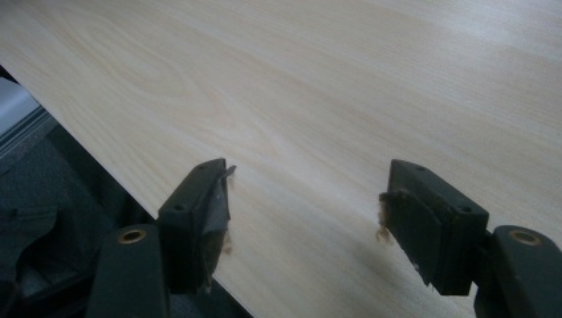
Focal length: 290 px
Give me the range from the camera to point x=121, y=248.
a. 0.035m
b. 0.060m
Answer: b
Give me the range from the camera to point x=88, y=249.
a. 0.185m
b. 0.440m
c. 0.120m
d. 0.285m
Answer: d
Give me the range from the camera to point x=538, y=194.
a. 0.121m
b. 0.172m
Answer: a
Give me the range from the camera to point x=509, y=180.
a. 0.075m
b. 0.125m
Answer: b
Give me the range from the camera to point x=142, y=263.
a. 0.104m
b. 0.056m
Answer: b
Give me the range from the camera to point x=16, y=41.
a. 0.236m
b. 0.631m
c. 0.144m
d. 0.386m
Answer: a
